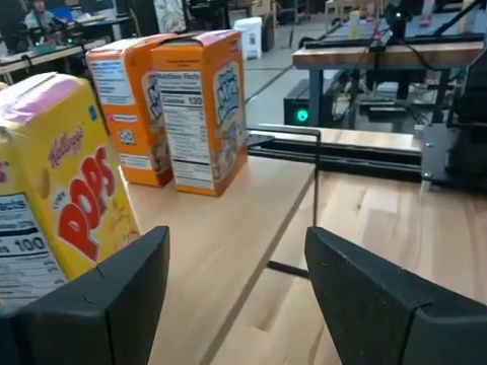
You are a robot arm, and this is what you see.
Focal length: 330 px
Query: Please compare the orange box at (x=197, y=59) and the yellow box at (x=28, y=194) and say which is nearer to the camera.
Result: It's the yellow box.
